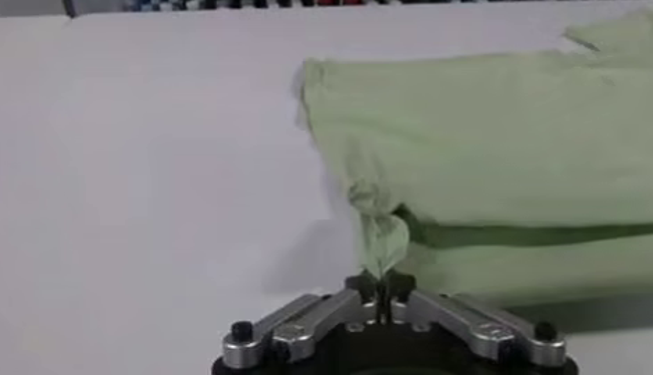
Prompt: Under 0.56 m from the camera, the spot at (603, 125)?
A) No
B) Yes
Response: B) Yes

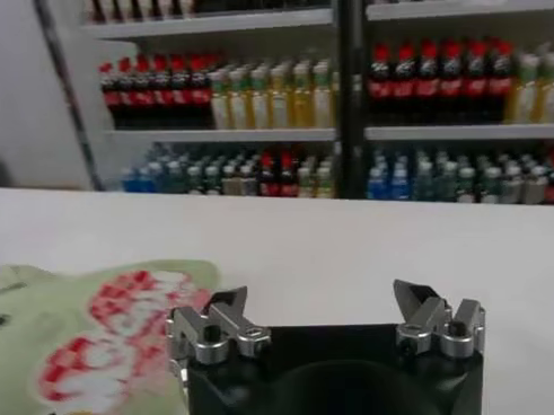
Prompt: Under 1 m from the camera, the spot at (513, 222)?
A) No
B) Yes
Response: B) Yes

